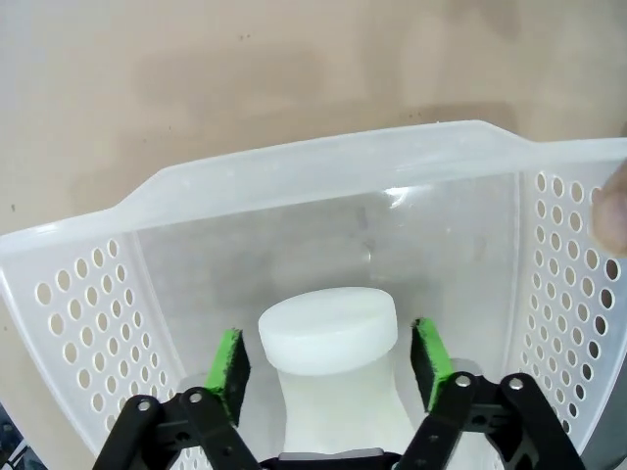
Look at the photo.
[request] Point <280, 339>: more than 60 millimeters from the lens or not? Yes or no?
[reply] Yes
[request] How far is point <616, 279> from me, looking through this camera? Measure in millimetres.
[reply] About 92 millimeters
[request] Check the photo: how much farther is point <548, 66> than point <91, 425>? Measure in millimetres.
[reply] About 26 millimeters
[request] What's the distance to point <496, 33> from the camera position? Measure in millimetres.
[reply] About 123 millimeters
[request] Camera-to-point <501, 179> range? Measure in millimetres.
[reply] About 142 millimeters
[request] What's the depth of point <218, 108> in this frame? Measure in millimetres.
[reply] About 134 millimeters
